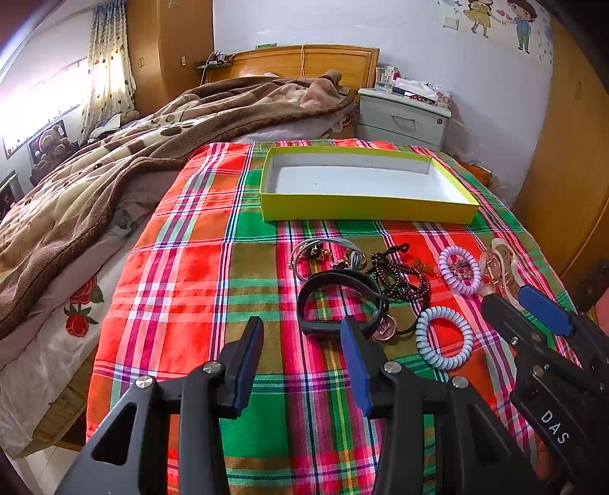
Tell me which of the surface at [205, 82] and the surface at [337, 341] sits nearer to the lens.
the surface at [337, 341]

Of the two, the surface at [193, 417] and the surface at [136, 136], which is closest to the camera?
the surface at [193, 417]

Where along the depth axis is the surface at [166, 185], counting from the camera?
about 44.2 cm

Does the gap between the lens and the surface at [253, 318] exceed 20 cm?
no

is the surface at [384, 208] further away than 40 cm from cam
no

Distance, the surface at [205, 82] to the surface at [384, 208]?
about 214.9 cm

